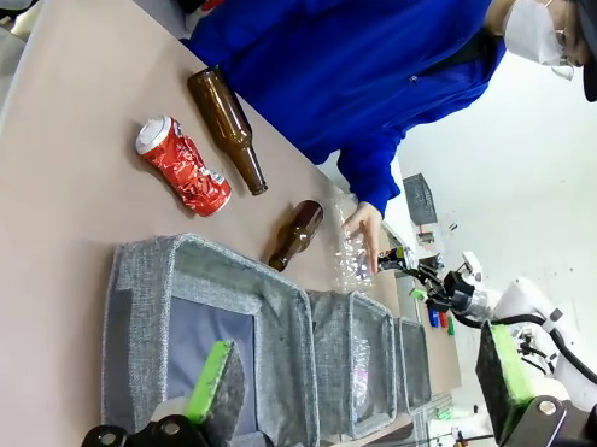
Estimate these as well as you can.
Along the camera's viewing axis, the point at column 396, row 219 is 1.685 m out.
Looking at the point at column 140, row 77 and the point at column 206, row 246, the one further back is the point at column 140, row 77.
Measured from the camera, the point at column 593, row 3 is 0.547 m away.
The camera is separated from the point at column 173, row 240 by 0.353 m.
From the lens, the point at column 385, row 415 is about 0.781 m away.
From the viewpoint of this photo, the point at column 111, row 218 is 0.399 m away.
The segment joining the point at column 396, row 219 and the point at column 385, row 415 has a length of 1.005 m.
